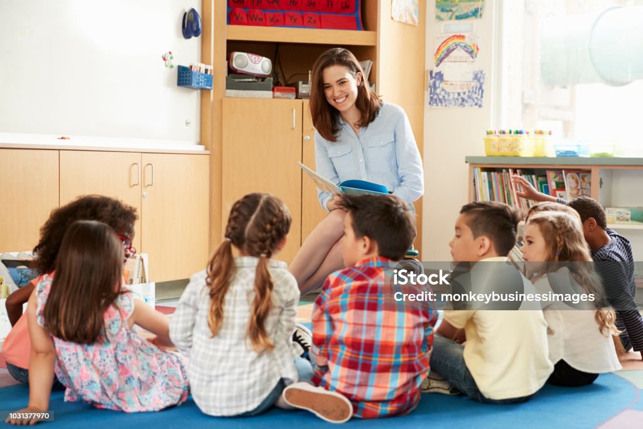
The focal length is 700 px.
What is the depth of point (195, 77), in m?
3.674
